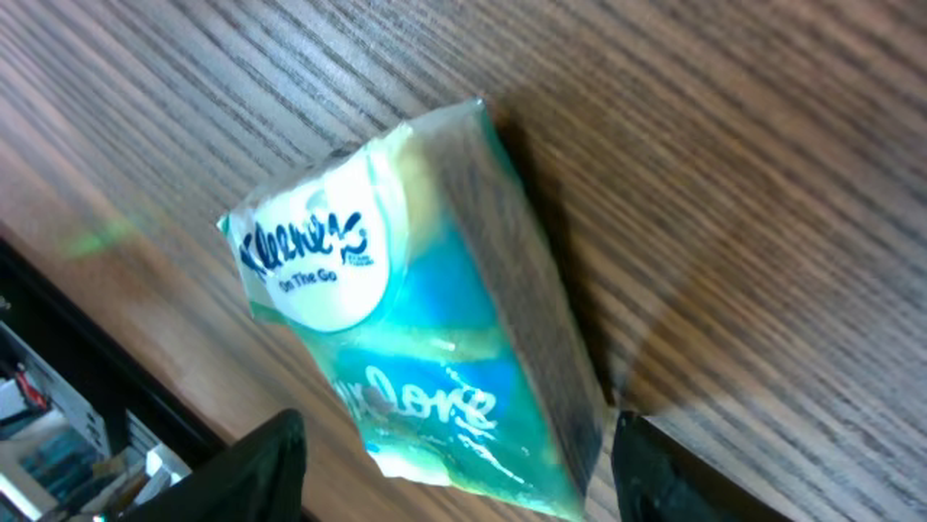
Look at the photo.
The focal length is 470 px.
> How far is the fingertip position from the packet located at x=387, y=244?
My estimate: 0.050 m.
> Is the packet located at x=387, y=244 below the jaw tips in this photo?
No.
